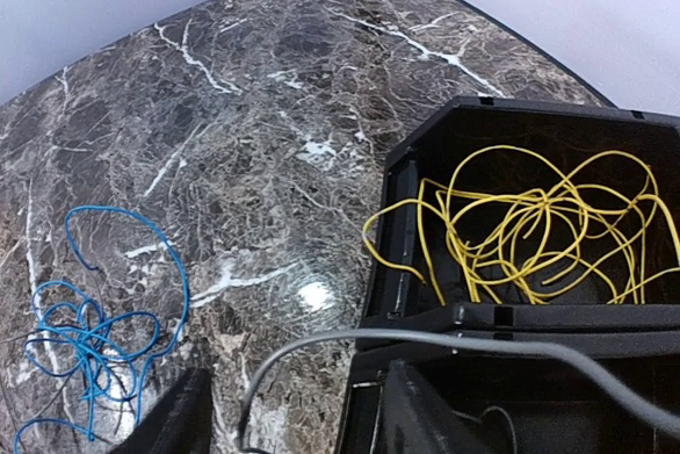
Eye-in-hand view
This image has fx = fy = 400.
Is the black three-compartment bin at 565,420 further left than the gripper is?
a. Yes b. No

b. No

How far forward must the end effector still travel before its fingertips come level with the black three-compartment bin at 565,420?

0.6 in

